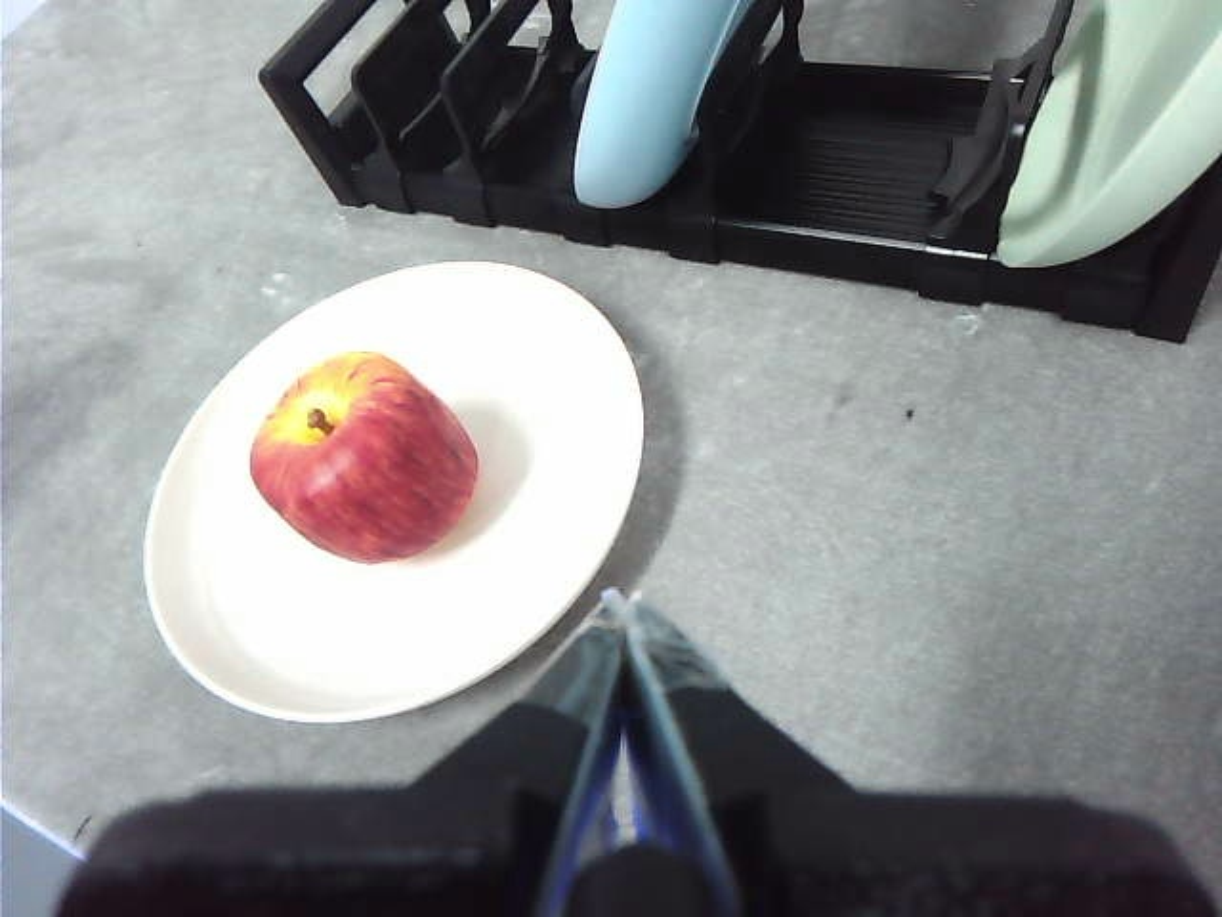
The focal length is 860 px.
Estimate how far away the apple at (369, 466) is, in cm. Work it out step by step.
Actual size ≈ 7.5 cm
Edge pixels: (290, 387), (440, 537)
Size in the image = sqrt((440 - 290)^2 + (537 - 387)^2) = 212 px
Distance from the camera = focal length * actual size / size in the image = 860 * 7.5 / 212 = 30.4 cm
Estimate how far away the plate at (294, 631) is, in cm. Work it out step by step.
Actual size ≈ 19.4 cm
Edge pixels: (181, 664), (608, 323)
Size in the image = sqrt((608 - 181)^2 + (664 - 323)^2) = 546 px
Distance from the camera = focal length * actual size / size in the image = 860 * 19.4 / 546 = 30.6 cm
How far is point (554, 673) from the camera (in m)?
0.10
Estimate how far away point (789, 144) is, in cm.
39.7
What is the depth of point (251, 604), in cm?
32.3
